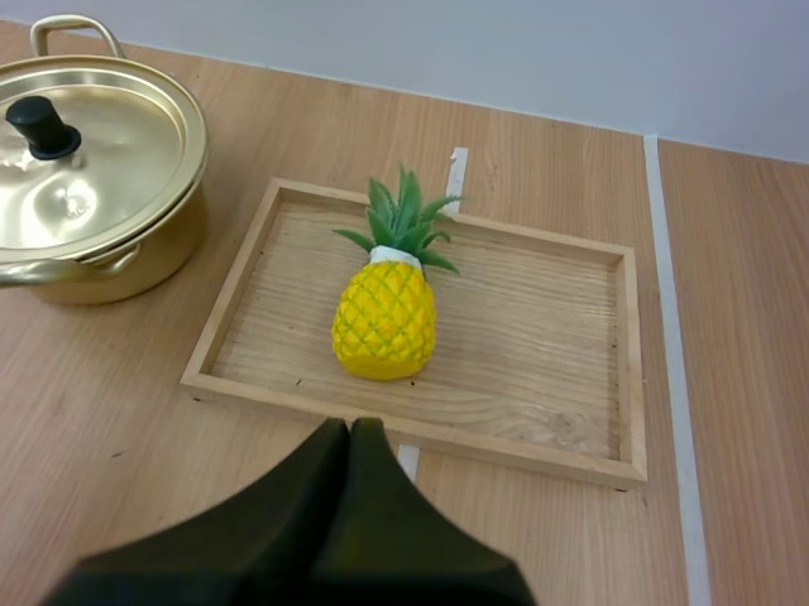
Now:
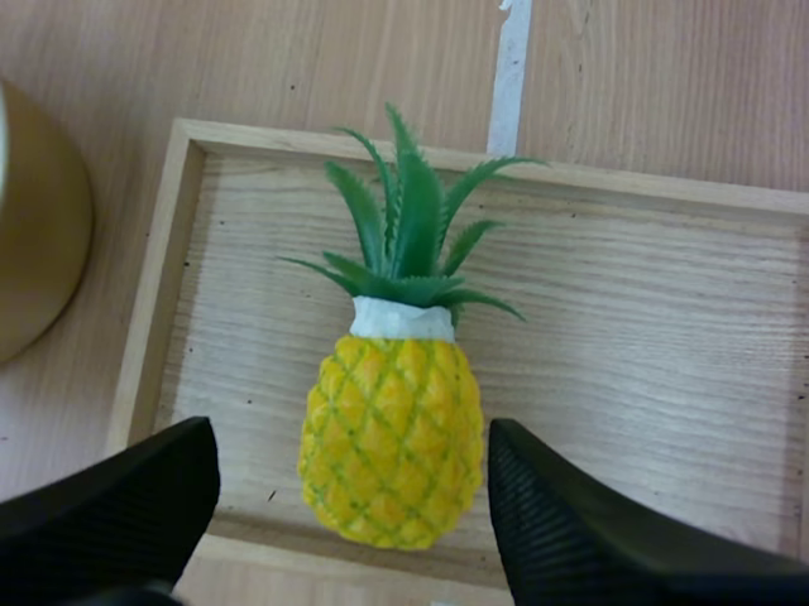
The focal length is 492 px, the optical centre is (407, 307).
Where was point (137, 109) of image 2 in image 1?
[240, 179]
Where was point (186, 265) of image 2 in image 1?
[261, 253]
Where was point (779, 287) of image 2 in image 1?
[598, 291]
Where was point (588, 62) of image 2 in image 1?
[496, 186]
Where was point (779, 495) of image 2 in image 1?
[606, 397]
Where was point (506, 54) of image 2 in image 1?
[453, 178]
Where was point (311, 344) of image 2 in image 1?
[333, 298]
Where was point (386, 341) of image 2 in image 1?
[389, 261]
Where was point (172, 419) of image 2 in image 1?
[238, 335]
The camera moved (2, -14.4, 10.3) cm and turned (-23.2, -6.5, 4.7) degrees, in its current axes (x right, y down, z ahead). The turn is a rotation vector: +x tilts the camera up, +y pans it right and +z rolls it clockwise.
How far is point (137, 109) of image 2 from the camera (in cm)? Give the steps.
Match in image 1: (240, 179)
Lens distortion: small
Corrected for the turn = (240, 179) rotated by (23.2, 6.5, -4.7) degrees = (252, -48)
Disparity in y = -48 - 109 = -157 px
Pixels from centre = -48 - 307 = -355 px
Depth = (focal length * move down - pixels from centre * move ahead) / disparity = (492 * (-14.4) - (-355) * 10.3) / (-157) = (-7084.8 - (-3656.5)) / (-157) = -3428.3 / (-157) = 21.8 cm
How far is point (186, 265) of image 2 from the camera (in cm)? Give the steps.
Match in image 1: (261, 253)
Lens distortion: small
Corrected for the turn = (261, 253) rotated by (23.2, 6.5, -4.7) degrees = (292, 46)
Disparity in y = 46 - 265 = -219 px
Pixels from centre = 46 - 307 = -261 px
Depth = (focal length * move down - pixels from centre * move ahead) / disparity = (492 * (-14.4) - (-261) * 10.3) / (-219) = (-7084.8 - (-2688.3)) / (-219) = -4396.5 / (-219) = 20.1 cm
